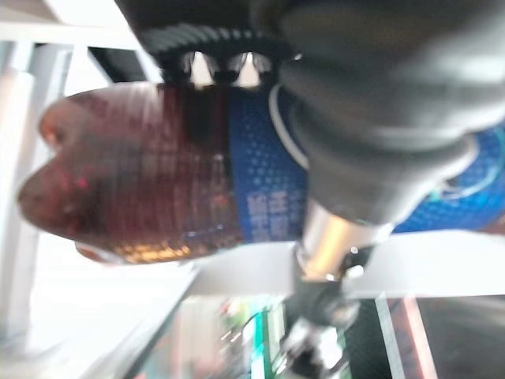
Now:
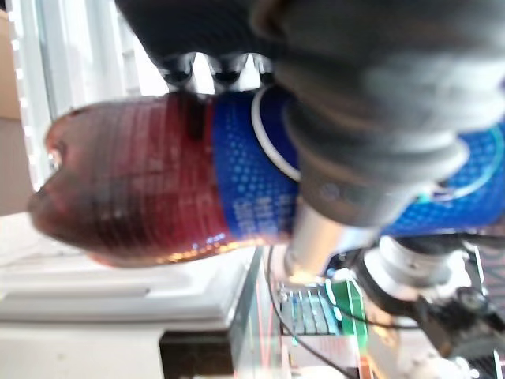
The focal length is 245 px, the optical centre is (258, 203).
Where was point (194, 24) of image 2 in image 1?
on the gripper
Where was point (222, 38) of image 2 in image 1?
on the gripper
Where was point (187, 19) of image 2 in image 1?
on the gripper
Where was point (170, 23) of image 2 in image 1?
on the gripper
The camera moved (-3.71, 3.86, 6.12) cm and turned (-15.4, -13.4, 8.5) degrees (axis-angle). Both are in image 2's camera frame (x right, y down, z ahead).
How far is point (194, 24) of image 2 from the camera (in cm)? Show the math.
Match in image 1: it moves with the camera, so can't triangulate
Depth ~ 6.3 cm
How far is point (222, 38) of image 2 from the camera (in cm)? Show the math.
Match in image 1: it moves with the camera, so can't triangulate
Depth ~ 6.7 cm
